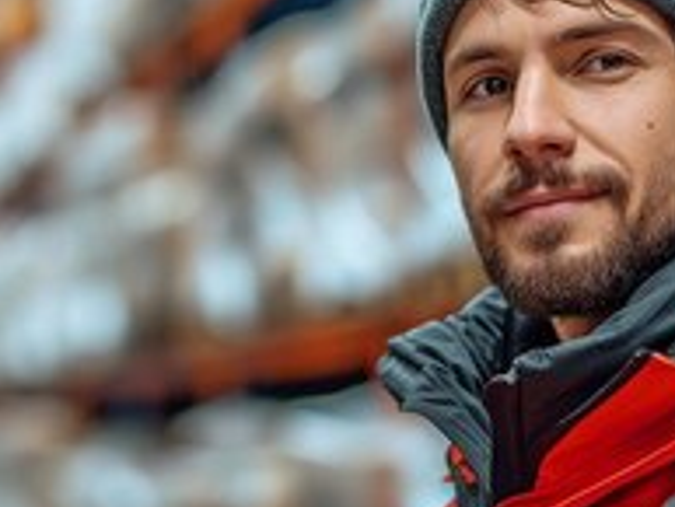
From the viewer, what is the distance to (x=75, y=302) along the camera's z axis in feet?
25.3

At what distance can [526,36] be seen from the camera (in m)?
2.21

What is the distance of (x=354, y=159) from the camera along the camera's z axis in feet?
15.9

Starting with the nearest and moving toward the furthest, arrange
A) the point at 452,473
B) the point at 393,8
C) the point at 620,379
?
1. the point at 620,379
2. the point at 452,473
3. the point at 393,8

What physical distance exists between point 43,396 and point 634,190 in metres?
7.22

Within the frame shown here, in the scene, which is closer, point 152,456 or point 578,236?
point 578,236

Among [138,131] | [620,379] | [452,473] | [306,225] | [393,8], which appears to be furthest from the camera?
[138,131]

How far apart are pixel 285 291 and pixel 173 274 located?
104cm

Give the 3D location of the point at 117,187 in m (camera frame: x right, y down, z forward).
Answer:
(-0.64, -0.19, 7.05)

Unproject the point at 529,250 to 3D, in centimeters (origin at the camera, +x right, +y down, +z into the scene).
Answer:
(18, 0, 221)

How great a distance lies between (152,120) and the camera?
681 cm

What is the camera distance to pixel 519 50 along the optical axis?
2.23 meters

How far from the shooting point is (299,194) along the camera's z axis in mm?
5441

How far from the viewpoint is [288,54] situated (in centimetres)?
537

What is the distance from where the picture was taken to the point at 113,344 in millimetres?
7200

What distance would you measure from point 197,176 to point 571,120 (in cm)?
404

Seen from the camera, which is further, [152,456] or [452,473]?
[152,456]

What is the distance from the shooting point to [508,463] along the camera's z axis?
2099mm

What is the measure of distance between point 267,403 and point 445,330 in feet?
15.4

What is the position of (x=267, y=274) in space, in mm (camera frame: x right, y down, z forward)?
(-164, 49, 5650)

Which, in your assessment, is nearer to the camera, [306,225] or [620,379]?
[620,379]

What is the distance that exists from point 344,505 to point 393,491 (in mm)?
328

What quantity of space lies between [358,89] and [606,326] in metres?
2.88
